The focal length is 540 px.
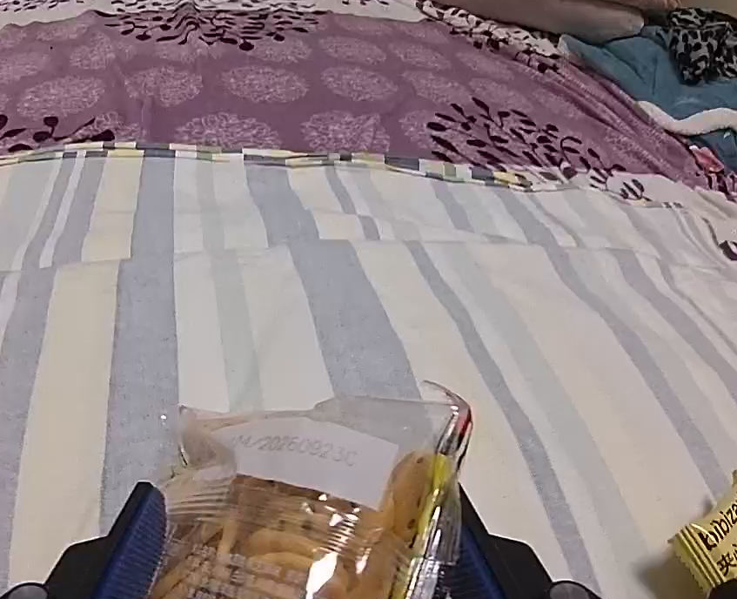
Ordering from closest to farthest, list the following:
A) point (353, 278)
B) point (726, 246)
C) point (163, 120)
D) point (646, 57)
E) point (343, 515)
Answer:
point (343, 515)
point (353, 278)
point (163, 120)
point (726, 246)
point (646, 57)

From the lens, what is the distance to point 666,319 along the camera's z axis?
1.000 feet

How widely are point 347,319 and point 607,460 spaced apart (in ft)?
0.419

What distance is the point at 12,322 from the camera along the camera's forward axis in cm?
19.5

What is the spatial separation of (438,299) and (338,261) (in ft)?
0.174

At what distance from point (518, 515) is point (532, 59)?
2.955 ft

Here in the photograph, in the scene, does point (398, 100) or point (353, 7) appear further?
point (353, 7)

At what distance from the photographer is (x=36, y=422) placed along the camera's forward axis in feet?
0.530

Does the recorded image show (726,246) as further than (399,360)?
Yes

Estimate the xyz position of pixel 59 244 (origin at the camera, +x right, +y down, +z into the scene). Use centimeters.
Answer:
(-19.6, -4.0, 30.3)

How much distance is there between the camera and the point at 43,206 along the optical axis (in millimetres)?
333

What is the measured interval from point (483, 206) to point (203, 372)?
0.332 metres

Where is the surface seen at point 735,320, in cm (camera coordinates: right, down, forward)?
(27.7, 0.7, 33.3)

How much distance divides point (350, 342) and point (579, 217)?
0.371m

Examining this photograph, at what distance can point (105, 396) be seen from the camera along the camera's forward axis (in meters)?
0.178

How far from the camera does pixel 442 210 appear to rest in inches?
17.44

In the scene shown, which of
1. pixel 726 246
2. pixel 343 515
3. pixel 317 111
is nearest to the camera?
pixel 343 515

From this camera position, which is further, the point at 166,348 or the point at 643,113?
the point at 643,113

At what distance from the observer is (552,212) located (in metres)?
0.502

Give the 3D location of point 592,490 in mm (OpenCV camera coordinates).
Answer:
(90, 71, 188)

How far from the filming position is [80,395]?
0.176 m

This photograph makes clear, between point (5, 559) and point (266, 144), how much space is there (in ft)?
1.353

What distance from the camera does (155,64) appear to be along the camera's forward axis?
55.7 cm
